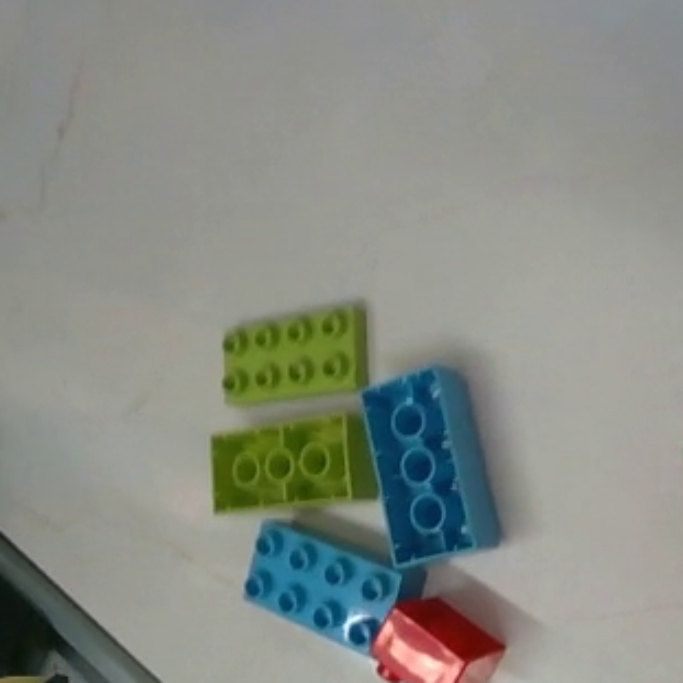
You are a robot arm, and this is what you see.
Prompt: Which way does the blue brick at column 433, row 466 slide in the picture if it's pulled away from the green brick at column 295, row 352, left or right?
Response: right

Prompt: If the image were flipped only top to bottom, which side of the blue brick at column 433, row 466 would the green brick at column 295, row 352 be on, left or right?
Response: left

